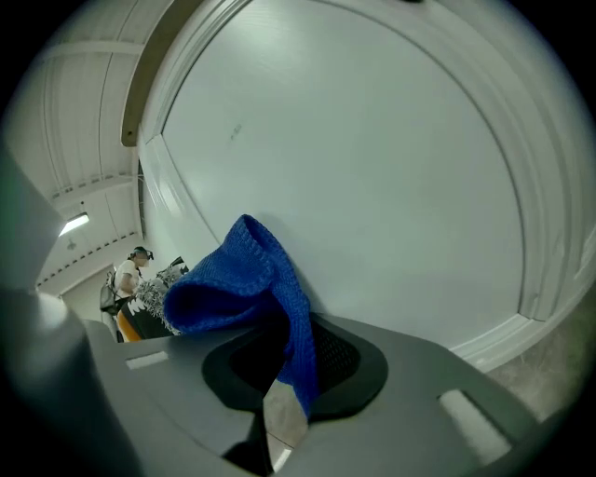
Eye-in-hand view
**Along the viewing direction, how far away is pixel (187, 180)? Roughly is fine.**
10 cm.

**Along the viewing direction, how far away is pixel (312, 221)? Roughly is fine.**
7 cm.

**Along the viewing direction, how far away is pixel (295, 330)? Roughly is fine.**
8 cm.

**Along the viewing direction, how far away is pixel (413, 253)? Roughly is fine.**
5 cm.

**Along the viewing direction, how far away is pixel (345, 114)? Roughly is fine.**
5 cm.

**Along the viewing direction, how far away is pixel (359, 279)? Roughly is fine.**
7 cm.

